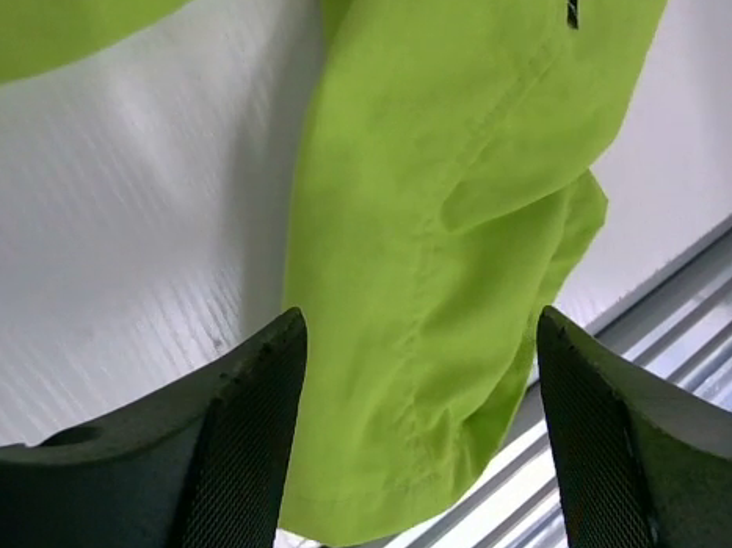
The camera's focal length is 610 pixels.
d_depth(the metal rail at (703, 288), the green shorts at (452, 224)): 12.3 centimeters.
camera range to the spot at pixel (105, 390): 22.7 centimeters.
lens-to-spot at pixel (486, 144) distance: 23.7 centimeters.
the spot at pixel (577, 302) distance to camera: 32.1 centimeters.
